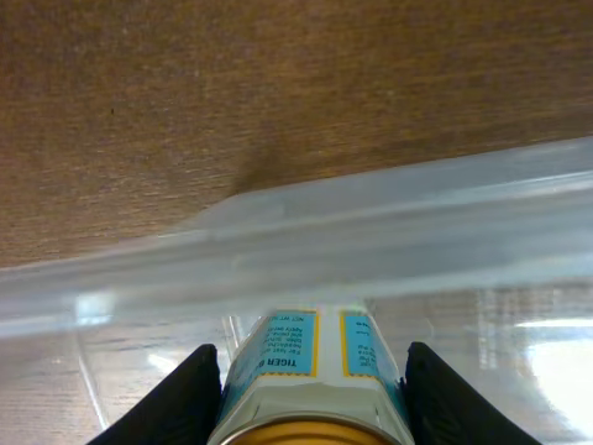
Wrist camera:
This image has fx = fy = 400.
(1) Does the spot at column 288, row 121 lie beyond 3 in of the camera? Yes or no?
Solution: yes
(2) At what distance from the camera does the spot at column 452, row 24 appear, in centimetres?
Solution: 11.5 cm
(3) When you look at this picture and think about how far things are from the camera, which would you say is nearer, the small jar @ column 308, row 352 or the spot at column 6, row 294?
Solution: the small jar @ column 308, row 352
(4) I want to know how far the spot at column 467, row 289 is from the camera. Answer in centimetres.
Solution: 13.4 cm
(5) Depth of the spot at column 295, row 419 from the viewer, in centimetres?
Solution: 6.6 cm
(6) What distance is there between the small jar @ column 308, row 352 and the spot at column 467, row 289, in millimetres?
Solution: 79 mm
